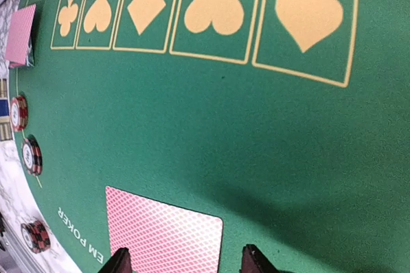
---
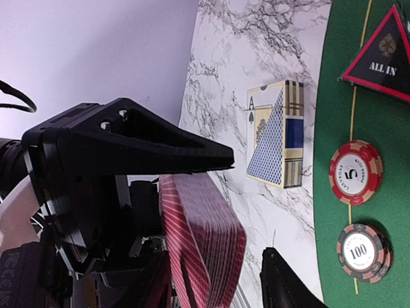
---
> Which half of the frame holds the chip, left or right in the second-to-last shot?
left
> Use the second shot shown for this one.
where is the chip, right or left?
right
